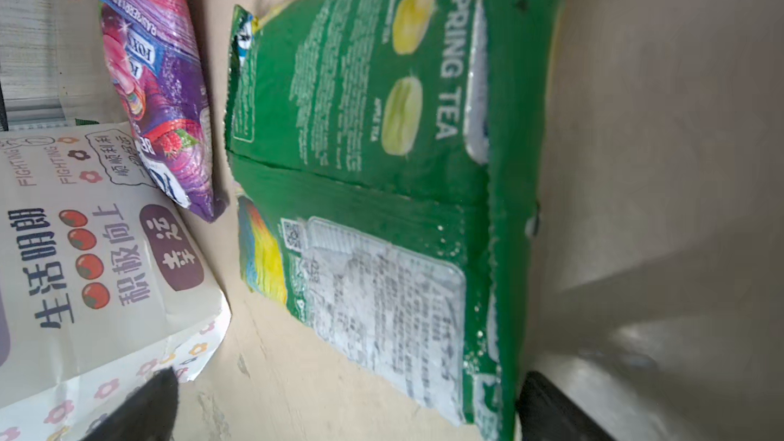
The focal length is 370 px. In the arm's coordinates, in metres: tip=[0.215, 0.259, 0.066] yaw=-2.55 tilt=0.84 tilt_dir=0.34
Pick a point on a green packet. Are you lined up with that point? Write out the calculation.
Green packet: pixel (395, 121)
Where the gripper would land if lowered vertically: (399, 353)
Offset right in the image ≈ -0.003 m
Offset up in the image ≈ 0.065 m
Image right, in the arm's axes = (cos(yaw), sin(yaw)) = (cos(-2.55), sin(-2.55)) = (-0.830, -0.558)
Image up, in the arm's axes = (-sin(yaw), cos(yaw)) = (0.558, -0.830)
Move = offset right × image right + offset up × image up = -0.003 × (-0.830, -0.558) + 0.065 × (0.558, -0.830) = (0.039, -0.052) m
Goal = tip + move = (0.215, 0.259) + (0.039, -0.052) = (0.254, 0.207) m
Distance to move = √(0.039² + (-0.052)²) = 0.065 m
Lined up (within 0.02 m)? 0.065 ≥ 0.02, so no
